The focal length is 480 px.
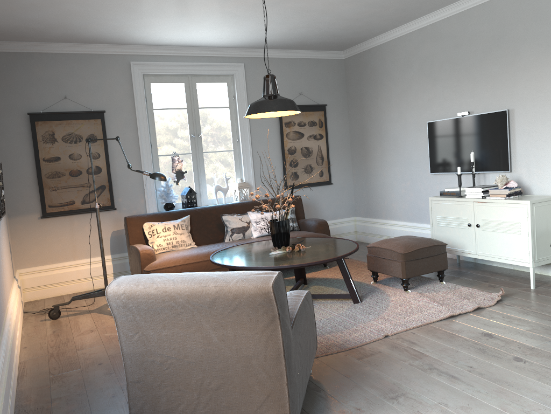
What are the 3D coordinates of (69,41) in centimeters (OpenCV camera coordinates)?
(-223, -174, 515)

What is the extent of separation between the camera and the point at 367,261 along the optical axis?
459 cm

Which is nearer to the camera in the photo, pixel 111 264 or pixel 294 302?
pixel 294 302

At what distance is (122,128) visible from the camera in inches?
219

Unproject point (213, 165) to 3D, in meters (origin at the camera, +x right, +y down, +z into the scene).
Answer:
(-0.80, -0.49, 6.12)

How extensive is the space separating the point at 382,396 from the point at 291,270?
9.91 feet

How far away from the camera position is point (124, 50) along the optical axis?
5.50 m

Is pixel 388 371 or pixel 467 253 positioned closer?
pixel 388 371

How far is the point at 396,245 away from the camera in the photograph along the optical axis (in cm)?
429

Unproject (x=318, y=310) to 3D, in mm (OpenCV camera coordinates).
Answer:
(357, 880, 3934)

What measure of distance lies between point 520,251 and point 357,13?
2.87m

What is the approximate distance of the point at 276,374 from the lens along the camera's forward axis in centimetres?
205

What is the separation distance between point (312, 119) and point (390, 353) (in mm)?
4209

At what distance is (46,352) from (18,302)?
0.82m

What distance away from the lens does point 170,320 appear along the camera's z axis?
2.10 m

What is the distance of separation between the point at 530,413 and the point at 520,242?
2.20m

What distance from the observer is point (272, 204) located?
5.78m

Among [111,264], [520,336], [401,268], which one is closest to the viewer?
[520,336]

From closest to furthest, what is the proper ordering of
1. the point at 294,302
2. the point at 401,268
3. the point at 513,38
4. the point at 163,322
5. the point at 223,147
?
the point at 163,322
the point at 294,302
the point at 401,268
the point at 513,38
the point at 223,147

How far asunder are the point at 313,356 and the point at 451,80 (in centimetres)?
380

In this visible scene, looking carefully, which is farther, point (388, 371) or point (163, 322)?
point (388, 371)

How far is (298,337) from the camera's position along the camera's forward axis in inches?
89.2

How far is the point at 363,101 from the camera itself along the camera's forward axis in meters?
6.61
